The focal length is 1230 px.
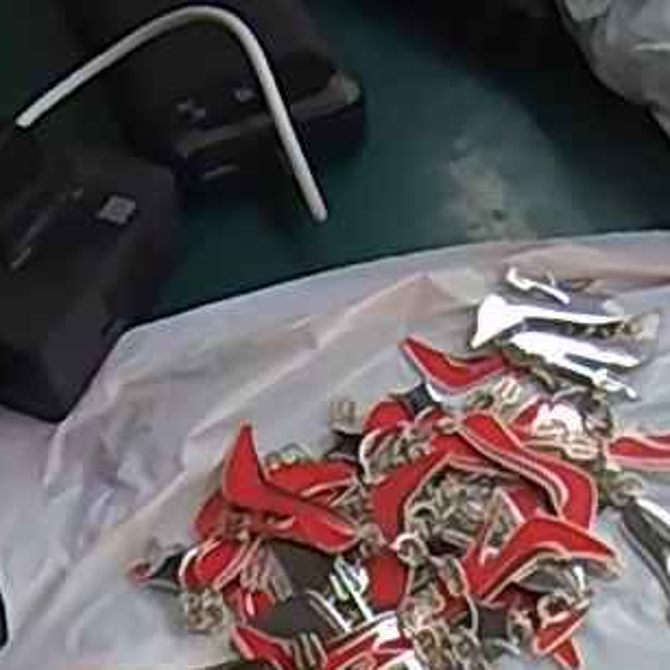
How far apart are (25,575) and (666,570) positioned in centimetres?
15.8

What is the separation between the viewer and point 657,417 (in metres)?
0.34

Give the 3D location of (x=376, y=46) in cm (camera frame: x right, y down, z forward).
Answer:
(1.8, -12.2, 51.7)

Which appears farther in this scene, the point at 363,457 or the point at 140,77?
the point at 140,77

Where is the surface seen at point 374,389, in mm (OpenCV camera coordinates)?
(11, 16, 353)

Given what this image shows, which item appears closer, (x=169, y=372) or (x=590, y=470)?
(x=590, y=470)

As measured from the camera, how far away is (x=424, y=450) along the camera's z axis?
33.0 centimetres

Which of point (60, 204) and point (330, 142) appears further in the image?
point (330, 142)

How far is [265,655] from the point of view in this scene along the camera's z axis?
291 mm

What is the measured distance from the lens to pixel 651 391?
0.34 meters

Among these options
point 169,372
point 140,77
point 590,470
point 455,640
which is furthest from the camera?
point 140,77

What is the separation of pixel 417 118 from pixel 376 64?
1.16 inches

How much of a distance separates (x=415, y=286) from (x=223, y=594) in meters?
0.11

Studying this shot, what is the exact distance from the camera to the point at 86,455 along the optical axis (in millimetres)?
340

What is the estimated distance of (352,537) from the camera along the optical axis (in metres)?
0.31

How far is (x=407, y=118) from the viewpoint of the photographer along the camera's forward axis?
1.731 ft

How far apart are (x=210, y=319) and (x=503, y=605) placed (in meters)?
0.13

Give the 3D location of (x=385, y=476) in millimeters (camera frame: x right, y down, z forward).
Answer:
(13, 38, 327)

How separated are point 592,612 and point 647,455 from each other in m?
0.05

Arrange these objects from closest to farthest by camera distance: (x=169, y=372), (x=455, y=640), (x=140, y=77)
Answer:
(x=455, y=640), (x=169, y=372), (x=140, y=77)

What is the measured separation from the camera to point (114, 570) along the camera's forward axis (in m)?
0.31

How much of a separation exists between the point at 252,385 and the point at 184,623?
6.5 cm

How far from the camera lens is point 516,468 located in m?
0.33
